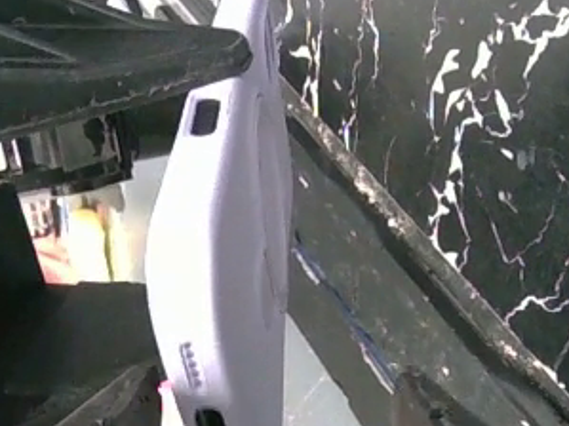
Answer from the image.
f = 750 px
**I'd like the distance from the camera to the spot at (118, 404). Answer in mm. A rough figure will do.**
About 114 millimeters

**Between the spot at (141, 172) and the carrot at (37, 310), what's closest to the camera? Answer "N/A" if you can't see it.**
N/A

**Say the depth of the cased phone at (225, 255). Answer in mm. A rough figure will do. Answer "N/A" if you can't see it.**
About 135 millimeters

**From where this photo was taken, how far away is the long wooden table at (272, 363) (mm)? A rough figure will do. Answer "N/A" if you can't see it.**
N/A

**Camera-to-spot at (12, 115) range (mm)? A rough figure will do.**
About 151 millimeters

